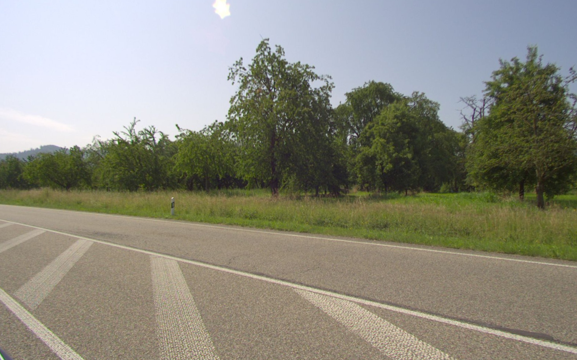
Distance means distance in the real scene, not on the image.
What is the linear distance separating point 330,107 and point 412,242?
55.3ft

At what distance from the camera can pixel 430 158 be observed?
30.6 metres

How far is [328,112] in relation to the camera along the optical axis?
80.8ft

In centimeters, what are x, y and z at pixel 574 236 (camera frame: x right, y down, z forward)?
(687, 130, 870)

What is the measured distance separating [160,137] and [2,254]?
98.7ft

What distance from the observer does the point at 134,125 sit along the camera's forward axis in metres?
38.0

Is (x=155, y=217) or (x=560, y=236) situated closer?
(x=560, y=236)

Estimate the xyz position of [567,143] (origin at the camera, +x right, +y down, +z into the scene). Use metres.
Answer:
(11.26, -1.43, 14.65)

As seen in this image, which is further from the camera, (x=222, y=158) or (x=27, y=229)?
(x=222, y=158)

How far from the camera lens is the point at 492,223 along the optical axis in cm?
1066

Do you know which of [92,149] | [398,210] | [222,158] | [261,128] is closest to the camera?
[398,210]

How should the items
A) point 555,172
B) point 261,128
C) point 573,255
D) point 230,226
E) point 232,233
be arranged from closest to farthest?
1. point 573,255
2. point 232,233
3. point 230,226
4. point 555,172
5. point 261,128

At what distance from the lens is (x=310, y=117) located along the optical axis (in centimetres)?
2467

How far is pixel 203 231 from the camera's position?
1194 cm

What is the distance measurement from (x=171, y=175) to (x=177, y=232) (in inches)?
1160

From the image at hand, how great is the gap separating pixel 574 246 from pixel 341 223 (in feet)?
21.8

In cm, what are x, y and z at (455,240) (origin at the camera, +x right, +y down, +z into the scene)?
(400, 141, 871)

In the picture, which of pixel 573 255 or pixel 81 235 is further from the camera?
pixel 81 235

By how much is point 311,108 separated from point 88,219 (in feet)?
45.6

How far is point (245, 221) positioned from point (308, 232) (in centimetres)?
337

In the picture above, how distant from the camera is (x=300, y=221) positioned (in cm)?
1395

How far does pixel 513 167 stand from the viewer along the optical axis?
18.5m

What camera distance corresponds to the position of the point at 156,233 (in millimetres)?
11746
